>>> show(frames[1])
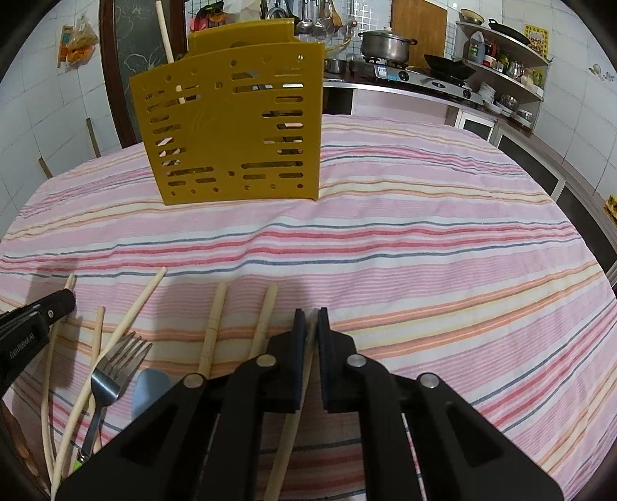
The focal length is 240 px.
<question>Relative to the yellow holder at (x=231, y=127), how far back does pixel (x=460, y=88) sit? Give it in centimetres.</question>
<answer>66.8</answer>
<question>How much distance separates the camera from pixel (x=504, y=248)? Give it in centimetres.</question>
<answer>15.9</answer>
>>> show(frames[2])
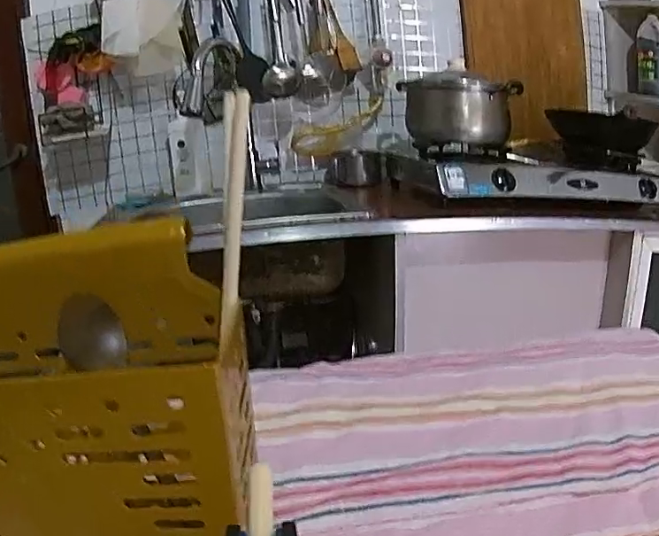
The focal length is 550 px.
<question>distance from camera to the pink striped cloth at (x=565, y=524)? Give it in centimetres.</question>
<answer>24.5</answer>
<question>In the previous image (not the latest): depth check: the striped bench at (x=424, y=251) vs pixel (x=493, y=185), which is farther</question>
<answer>pixel (x=493, y=185)</answer>
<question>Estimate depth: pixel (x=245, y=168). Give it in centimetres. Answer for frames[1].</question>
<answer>17.8</answer>
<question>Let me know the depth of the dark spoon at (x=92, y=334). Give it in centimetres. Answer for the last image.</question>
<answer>21.9</answer>
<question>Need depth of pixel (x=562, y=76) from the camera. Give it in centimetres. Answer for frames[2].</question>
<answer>154.0</answer>
